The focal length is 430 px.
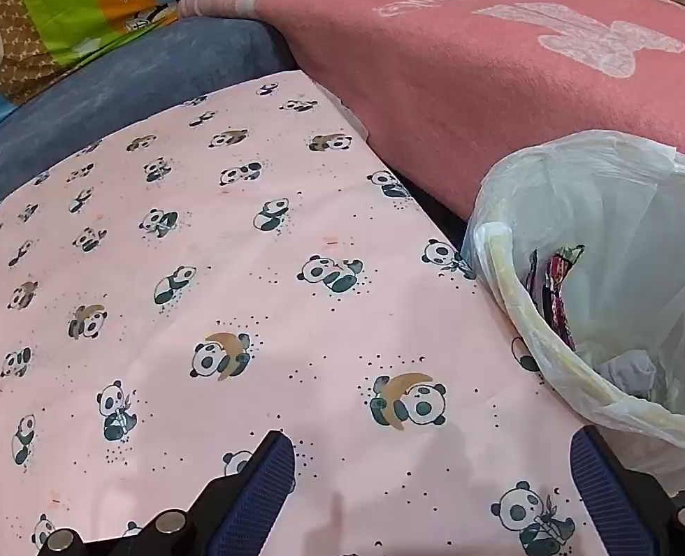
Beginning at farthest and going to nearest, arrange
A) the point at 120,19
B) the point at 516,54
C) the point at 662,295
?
the point at 120,19, the point at 516,54, the point at 662,295

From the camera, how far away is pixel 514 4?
0.469 meters

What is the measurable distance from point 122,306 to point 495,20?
17.95 inches

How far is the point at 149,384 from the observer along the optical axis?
0.217 metres

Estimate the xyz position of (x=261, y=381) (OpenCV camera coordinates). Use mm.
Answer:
(-42, 50, 208)

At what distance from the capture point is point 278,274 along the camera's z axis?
0.252 meters

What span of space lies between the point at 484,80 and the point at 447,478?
38.1cm

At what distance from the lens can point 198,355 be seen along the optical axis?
0.224 metres

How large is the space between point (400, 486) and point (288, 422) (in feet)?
0.195

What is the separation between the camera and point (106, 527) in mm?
167

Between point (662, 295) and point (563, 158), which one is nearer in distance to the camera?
point (563, 158)

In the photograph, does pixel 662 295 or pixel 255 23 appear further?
pixel 255 23

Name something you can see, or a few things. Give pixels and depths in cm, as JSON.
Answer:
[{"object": "bare panda-cloth worktop", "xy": [149, 315], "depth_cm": 24.9}]

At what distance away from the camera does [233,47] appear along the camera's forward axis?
67.1cm

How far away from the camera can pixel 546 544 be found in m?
0.135

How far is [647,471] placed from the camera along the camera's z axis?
189 millimetres

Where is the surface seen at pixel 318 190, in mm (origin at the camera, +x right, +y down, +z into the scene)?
(-18, -62, 300)

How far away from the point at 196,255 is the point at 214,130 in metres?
0.172
